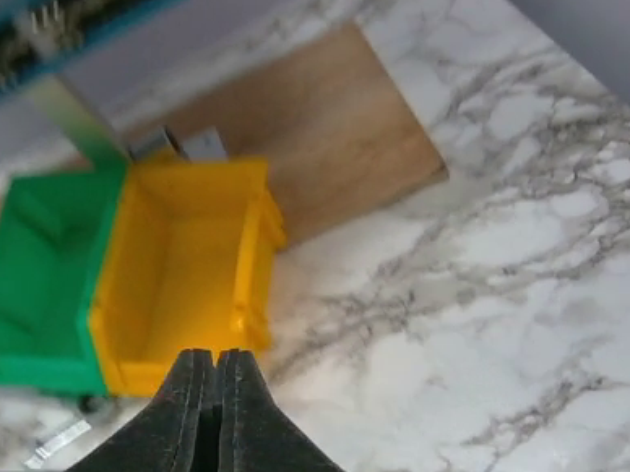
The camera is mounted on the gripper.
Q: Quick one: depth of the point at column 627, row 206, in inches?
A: Approx. 19.8 inches
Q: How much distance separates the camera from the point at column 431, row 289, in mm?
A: Approx. 504 millimetres
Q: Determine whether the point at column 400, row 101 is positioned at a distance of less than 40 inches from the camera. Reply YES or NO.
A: YES
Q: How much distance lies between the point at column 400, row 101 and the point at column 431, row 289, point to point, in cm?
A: Approx. 18.8 centimetres
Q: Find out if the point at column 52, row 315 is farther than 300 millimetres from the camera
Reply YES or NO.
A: YES
